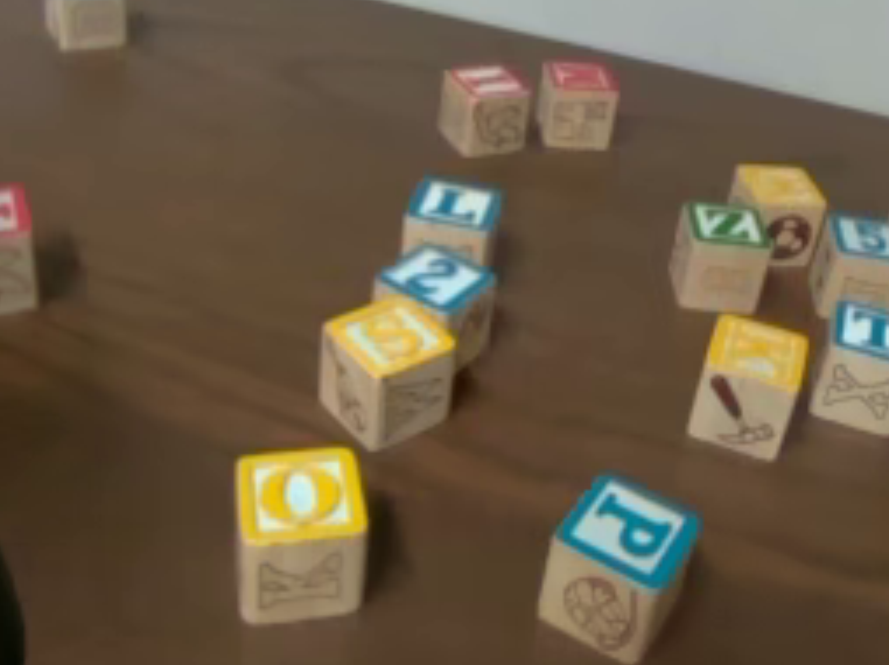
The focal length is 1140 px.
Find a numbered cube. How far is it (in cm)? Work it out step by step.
Location: (628, 537)
Edges: (582, 640), (649, 494)
Apparent size = √((649 − 582)² + (640 − 494)²) = 161 px
True size ≈ 4.1 cm
Depth = focal length × true size / apparent size = 1140 × 4.1 / 161 = 29.0 cm
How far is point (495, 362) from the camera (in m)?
0.383
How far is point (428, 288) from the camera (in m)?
0.358
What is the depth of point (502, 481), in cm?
33.6
